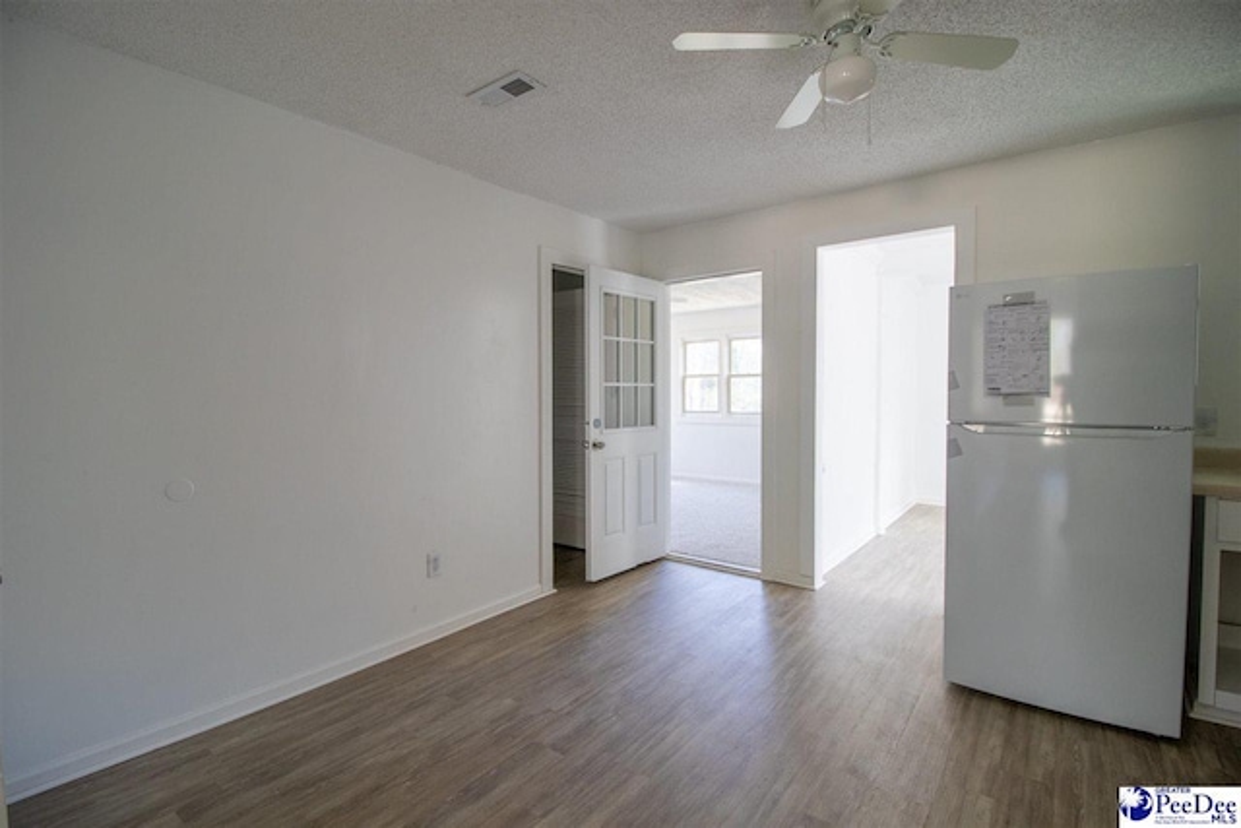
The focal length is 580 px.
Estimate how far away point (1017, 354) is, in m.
2.33
